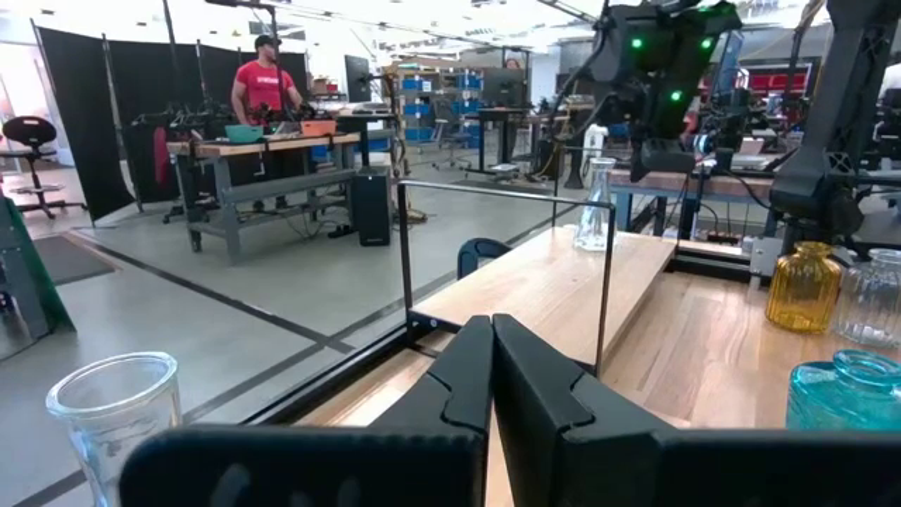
> The blue vase: how far in front of the fingers, along the direction the hand points?
[A] 281mm
[B] 73mm
[C] 143mm
[C] 143mm
> Which vertical adjustment, up or down in the camera picture, aims the jaws straight at the blue vase?
[A] down
[B] up
[A] down
> Sideways distance, fingertips to the blue vase?
[A] right by 237mm
[B] left by 237mm
[A] right by 237mm
